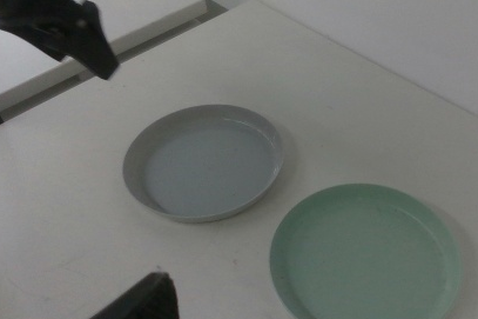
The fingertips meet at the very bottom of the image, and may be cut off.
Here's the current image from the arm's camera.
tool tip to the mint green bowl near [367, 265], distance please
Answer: 426 mm
